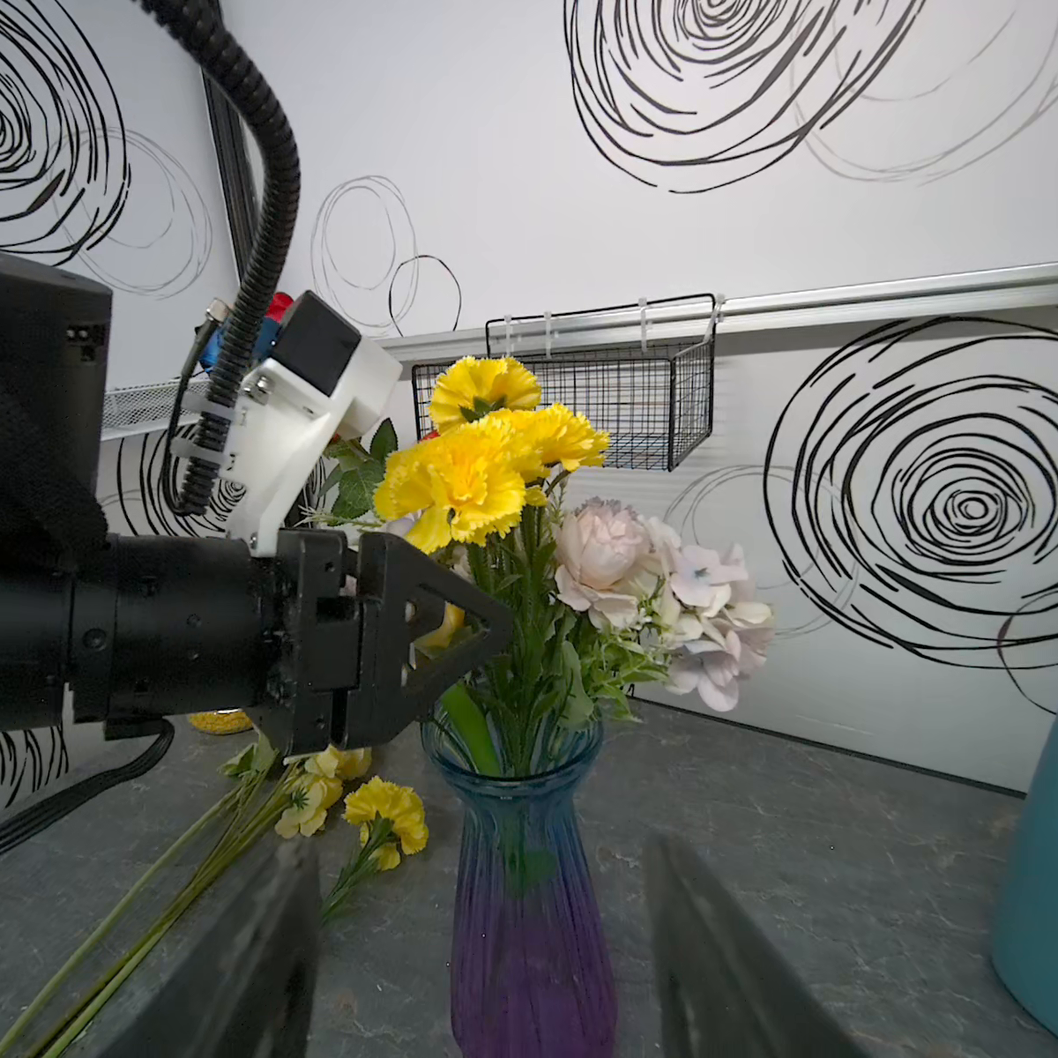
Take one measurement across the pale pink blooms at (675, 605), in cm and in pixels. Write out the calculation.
Real span ≈ 10.6 cm
Edges: (557, 552), (767, 646)
Apparent span = √((767 − 557)² + (646 − 552)²) = 230 px
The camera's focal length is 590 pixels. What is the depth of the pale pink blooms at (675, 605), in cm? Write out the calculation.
Depth = focal length × real span / apparent span = 590 × 10.6 / 230 = 27.2 cm
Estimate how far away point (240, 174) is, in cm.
87.4
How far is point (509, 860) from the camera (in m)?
0.317
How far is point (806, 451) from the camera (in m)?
0.598
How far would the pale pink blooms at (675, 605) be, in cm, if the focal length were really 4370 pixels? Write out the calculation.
Depth = focal length × real span / apparent span = 4370 × 10.6 / 230 = 201.4 cm
